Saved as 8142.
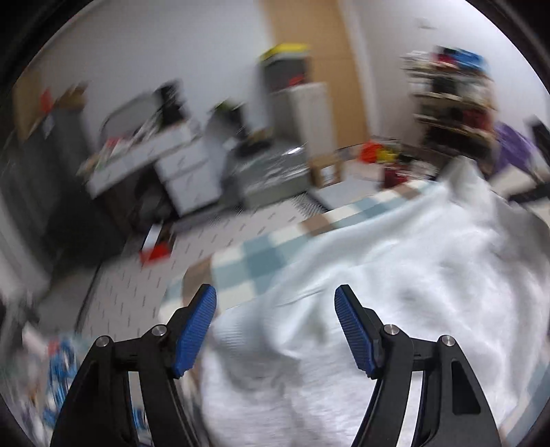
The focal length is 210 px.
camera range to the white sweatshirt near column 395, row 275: 0.7 feet.
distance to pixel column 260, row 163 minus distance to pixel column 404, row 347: 4.0 feet.
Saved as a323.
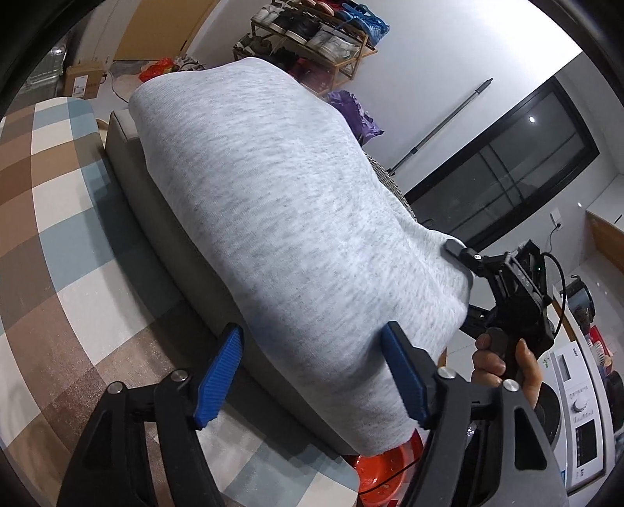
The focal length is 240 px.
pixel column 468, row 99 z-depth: 2.6 feet.
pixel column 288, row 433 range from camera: 0.5 feet.
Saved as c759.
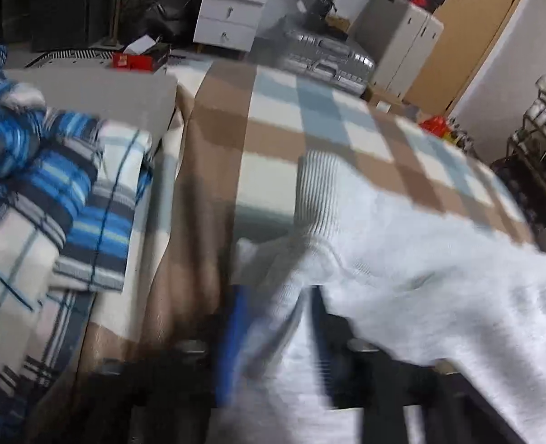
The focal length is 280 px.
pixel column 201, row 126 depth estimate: 0.8 feet.
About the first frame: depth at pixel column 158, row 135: 3.9 feet.
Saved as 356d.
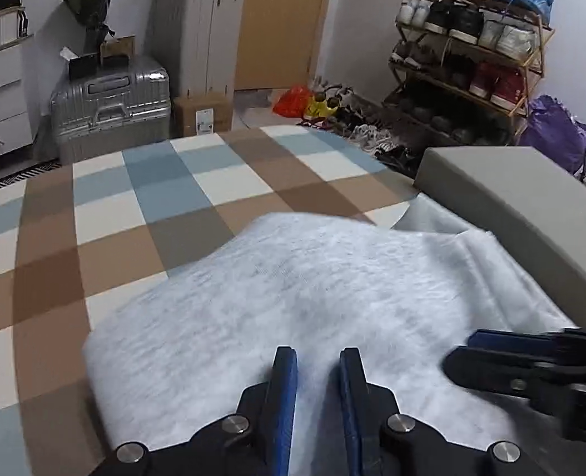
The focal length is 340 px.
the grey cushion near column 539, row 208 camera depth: 1.0 feet.
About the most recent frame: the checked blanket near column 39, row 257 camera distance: 0.7 feet.
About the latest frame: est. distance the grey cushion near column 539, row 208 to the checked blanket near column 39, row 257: 1.6 feet.
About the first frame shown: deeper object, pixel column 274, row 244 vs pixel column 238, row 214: Pixel column 238, row 214.
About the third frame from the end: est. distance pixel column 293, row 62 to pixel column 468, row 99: 3.0 feet.
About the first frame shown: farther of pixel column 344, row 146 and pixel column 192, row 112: Pixel column 344, row 146.
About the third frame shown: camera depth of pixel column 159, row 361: 0.2 feet.
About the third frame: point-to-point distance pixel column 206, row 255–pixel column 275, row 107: 0.7 feet.
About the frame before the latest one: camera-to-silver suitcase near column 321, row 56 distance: 3.7 feet.
